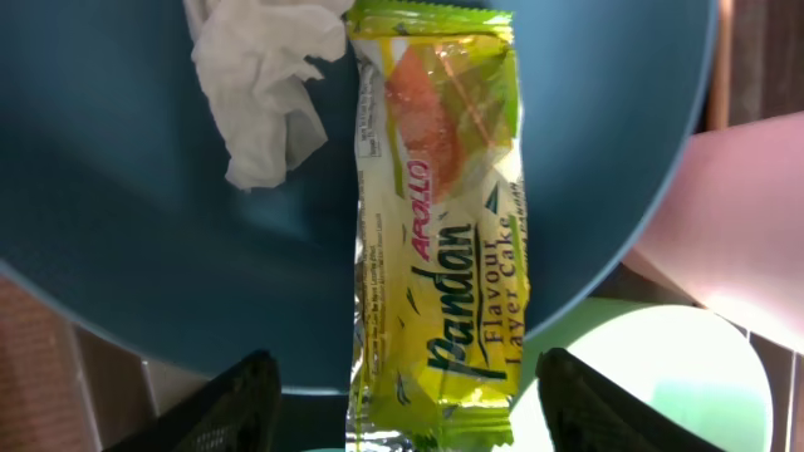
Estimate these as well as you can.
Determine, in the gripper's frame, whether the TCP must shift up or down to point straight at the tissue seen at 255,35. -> up
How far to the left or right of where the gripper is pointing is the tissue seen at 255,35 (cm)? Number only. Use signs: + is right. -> -3.7
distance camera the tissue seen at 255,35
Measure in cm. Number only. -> 10.4
